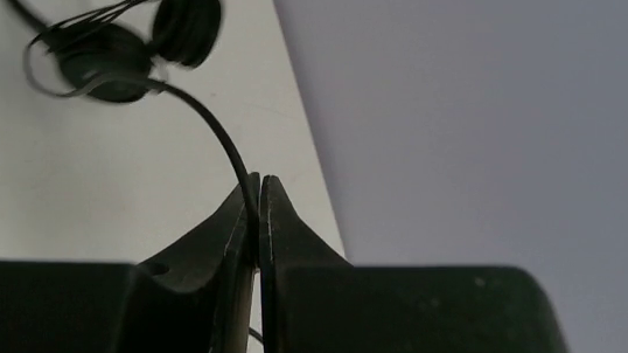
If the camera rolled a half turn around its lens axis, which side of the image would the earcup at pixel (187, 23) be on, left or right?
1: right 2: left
1

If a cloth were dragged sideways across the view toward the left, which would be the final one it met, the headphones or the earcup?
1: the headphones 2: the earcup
1

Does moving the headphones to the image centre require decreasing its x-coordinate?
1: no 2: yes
1

